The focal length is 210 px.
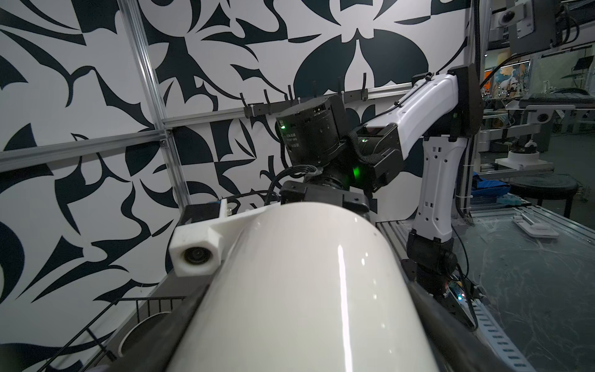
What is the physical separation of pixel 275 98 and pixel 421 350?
749 millimetres

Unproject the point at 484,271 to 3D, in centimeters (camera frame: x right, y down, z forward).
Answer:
(46.3, 22.2, 52.8)

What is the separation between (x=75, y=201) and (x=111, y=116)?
9.34 inches

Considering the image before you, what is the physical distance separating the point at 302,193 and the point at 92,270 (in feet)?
2.187

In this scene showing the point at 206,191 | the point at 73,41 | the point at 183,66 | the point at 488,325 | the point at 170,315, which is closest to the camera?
the point at 170,315

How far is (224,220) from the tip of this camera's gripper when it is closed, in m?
0.093

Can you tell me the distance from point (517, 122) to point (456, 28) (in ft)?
1.200

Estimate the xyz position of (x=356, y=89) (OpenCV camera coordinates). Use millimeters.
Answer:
(182, -287, 708)

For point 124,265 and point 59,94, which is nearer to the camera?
point 59,94

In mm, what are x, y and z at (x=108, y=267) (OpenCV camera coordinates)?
(-516, 218, 548)

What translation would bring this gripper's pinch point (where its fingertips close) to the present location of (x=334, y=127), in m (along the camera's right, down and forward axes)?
(0.034, -0.102, 0.127)

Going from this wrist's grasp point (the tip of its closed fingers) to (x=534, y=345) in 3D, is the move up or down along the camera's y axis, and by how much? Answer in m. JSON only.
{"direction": "down", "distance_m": 0.225}

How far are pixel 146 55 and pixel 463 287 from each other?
1.117 meters

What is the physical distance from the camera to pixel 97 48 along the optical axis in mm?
564

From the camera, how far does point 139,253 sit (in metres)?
0.643

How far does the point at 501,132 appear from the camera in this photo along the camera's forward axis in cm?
70.6

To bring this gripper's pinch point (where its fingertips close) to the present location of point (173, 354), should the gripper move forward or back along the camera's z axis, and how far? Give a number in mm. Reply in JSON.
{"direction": "back", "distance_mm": 24}

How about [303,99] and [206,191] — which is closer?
[303,99]

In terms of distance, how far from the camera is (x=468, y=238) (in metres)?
0.655

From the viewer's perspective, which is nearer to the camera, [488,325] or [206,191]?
[488,325]

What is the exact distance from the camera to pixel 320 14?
659mm

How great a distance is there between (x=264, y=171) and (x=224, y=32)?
459 millimetres

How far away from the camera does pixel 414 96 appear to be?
0.330 m

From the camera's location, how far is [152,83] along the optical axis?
71.9 cm

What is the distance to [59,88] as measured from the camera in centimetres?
47.2

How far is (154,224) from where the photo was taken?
0.711 m

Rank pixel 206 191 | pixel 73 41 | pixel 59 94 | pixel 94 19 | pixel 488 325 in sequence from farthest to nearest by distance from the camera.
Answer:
pixel 206 191 → pixel 94 19 → pixel 73 41 → pixel 59 94 → pixel 488 325
